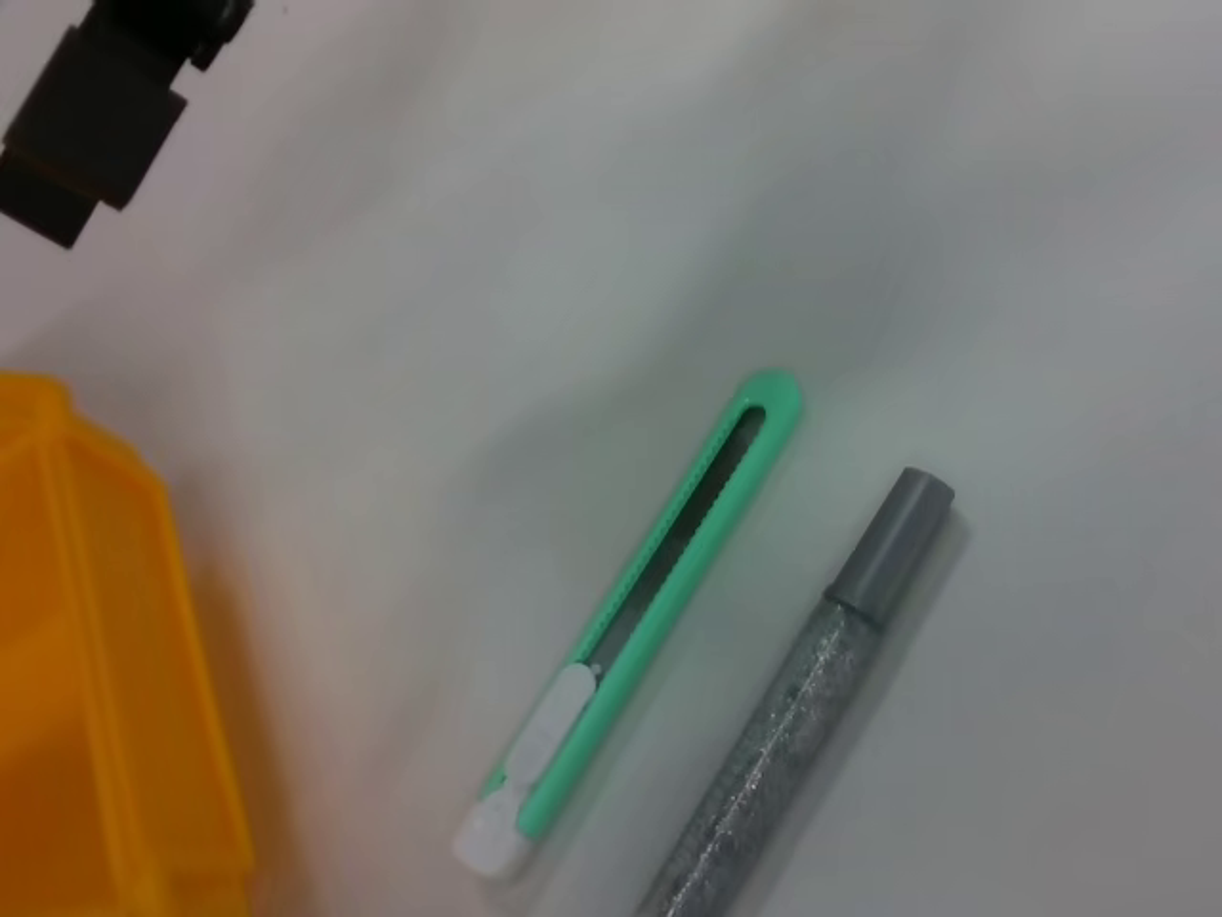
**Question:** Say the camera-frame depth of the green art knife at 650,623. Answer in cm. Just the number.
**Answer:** 26

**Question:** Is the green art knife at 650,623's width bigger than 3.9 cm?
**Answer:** no

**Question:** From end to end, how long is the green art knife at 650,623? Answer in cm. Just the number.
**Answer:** 13

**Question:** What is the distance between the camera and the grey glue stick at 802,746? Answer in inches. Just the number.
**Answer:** 9

